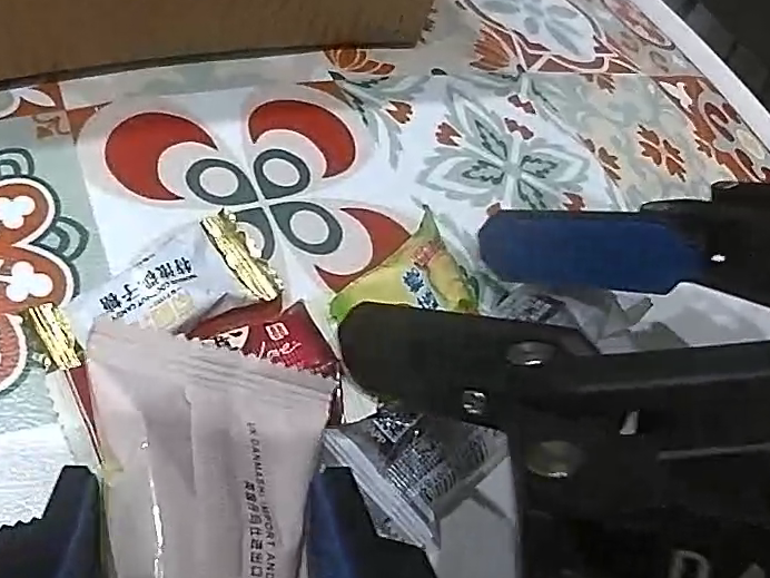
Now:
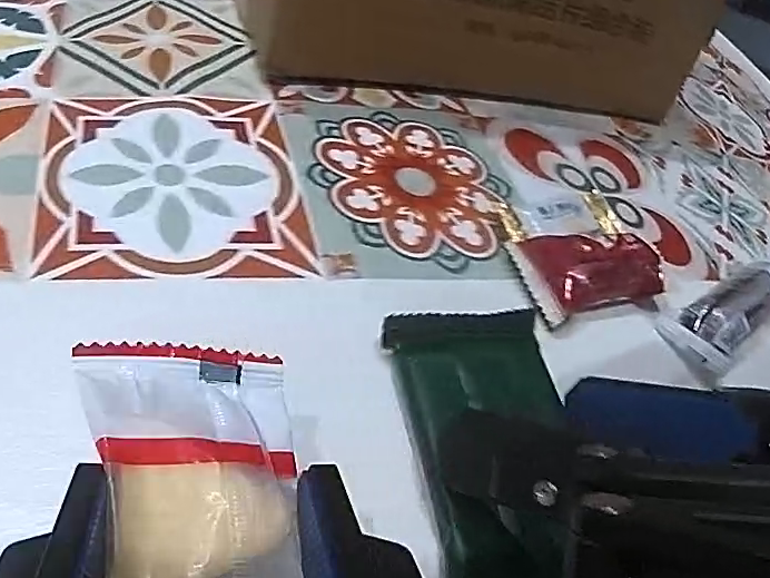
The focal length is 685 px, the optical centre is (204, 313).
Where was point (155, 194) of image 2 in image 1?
out of view
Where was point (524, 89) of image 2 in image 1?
[164, 44]
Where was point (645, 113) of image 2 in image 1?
[386, 33]
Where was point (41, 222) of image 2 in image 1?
out of view
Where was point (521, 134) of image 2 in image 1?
[142, 122]
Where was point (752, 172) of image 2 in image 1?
[571, 92]
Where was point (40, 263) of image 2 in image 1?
out of view
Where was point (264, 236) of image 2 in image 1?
out of view
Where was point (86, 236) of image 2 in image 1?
out of view
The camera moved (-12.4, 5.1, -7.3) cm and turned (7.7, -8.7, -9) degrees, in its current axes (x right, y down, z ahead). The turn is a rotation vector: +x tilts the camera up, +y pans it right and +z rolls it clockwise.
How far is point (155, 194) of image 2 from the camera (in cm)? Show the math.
In image 1: out of view, so can't triangulate
Depth ≈ 22.8 cm
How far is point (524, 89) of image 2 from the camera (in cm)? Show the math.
In image 1: (164, 44)
Lens distortion: too large to triangulate
Depth ≈ 29.0 cm
